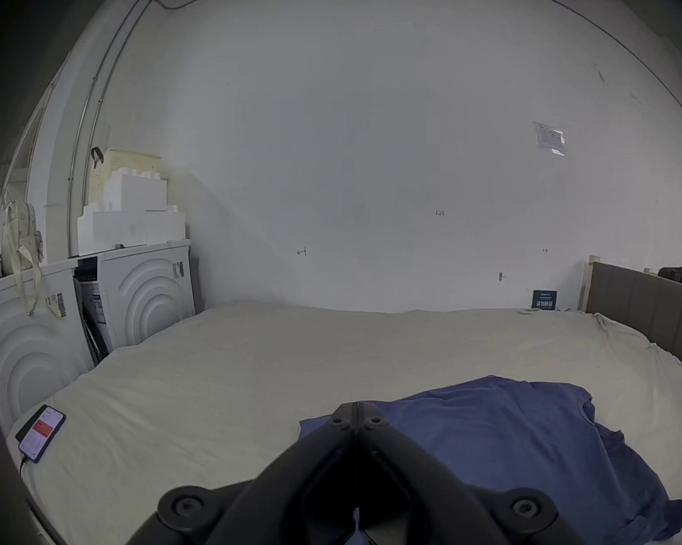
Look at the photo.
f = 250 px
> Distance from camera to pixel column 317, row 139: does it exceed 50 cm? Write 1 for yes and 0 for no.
1
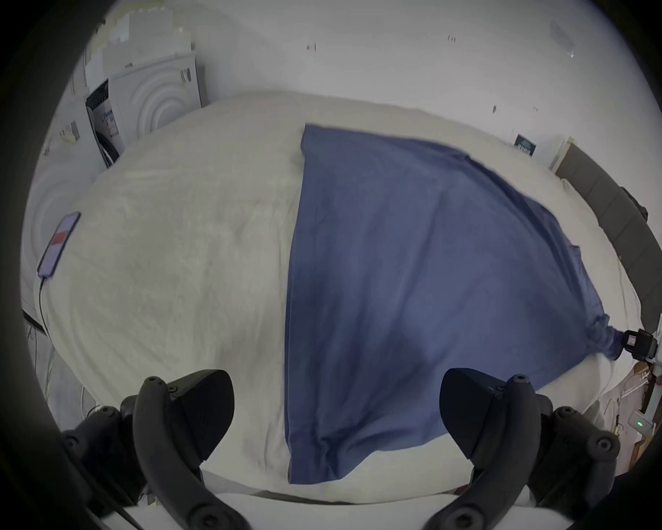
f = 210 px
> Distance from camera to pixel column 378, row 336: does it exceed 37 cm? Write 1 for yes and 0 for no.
0
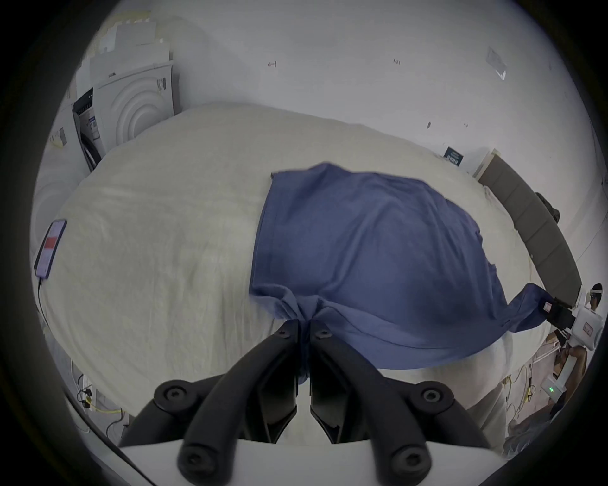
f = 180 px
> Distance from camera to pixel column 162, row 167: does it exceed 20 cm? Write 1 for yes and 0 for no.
1
